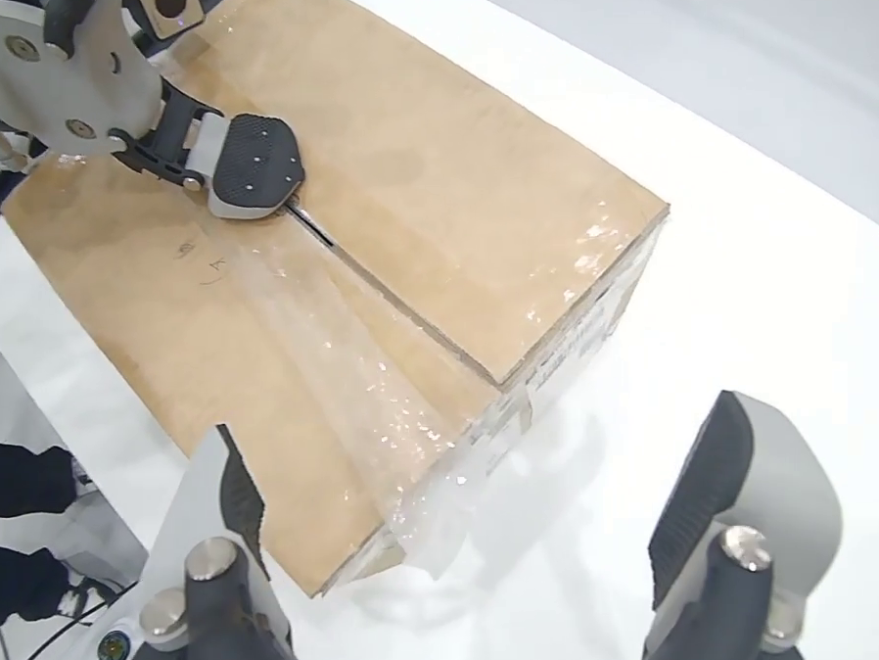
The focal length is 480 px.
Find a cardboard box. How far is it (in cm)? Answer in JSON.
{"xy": [379, 346], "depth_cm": 21.7}
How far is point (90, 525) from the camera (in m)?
0.98
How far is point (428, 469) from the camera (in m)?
0.20
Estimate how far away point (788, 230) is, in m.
0.39
